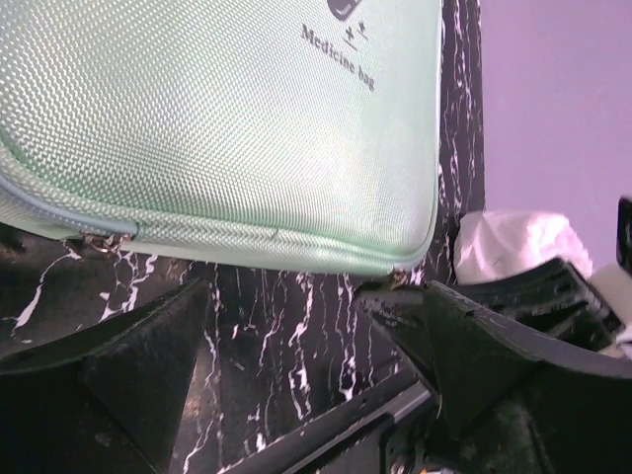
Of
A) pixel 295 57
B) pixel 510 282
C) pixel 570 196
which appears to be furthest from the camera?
pixel 570 196

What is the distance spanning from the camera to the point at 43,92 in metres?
0.095

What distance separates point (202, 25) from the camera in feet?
0.411

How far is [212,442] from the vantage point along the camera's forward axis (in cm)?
24.3

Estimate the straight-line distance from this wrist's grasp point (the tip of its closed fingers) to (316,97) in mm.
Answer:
82

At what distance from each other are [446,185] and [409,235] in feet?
1.010

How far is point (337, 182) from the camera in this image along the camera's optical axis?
7.05 inches

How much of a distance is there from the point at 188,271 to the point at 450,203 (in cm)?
39.8

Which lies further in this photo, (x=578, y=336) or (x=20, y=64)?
(x=578, y=336)

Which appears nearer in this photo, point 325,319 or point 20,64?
point 20,64

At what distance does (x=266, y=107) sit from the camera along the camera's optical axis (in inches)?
5.70

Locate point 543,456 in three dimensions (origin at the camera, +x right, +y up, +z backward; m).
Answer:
(0.043, -0.041, -0.072)

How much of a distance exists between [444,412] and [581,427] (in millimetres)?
68

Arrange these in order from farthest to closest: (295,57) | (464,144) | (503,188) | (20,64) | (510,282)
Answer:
1. (503,188)
2. (464,144)
3. (510,282)
4. (295,57)
5. (20,64)

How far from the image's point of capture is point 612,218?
57.7 cm

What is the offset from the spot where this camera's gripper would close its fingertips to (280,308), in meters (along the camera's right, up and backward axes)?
(-0.025, -0.032, -0.139)

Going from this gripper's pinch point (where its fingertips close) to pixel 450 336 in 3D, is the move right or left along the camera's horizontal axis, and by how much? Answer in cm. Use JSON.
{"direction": "right", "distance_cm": 4.3}

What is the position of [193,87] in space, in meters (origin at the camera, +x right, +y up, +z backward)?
(-0.040, 0.049, -0.123)

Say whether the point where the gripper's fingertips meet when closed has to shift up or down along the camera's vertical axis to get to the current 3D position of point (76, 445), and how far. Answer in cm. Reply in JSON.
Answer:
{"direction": "down", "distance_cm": 1.9}

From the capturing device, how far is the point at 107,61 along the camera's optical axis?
0.106 m

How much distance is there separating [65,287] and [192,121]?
0.116 meters

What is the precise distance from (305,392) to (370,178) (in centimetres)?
19.2

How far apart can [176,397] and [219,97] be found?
0.323ft

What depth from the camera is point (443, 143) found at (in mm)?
504

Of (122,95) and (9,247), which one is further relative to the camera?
(9,247)

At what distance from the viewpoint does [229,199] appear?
13.6cm

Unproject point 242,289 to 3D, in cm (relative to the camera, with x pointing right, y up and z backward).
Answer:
(-5.1, -3.3, -26.1)
